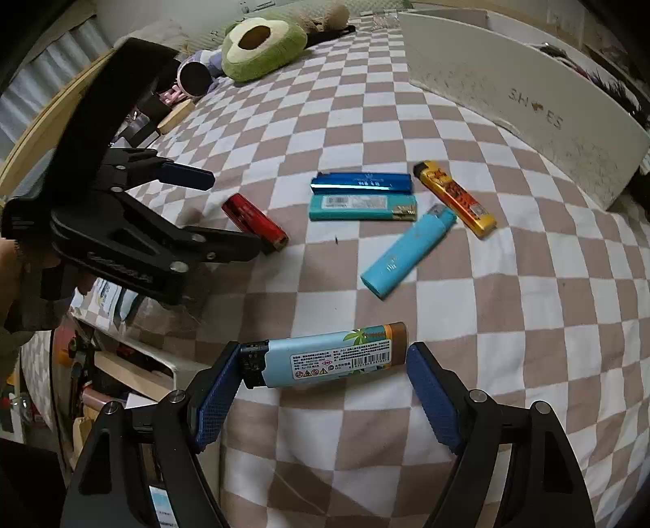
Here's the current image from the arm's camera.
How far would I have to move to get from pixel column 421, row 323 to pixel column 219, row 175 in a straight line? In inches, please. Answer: 9.9 inches
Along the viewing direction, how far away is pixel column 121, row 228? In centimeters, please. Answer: 8.3 centimeters
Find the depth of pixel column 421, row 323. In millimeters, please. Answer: 142 millimeters
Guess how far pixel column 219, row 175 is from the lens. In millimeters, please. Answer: 247 millimeters
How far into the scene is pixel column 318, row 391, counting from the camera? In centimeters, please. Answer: 13.9 centimeters
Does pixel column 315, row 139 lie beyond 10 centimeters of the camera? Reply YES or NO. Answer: YES
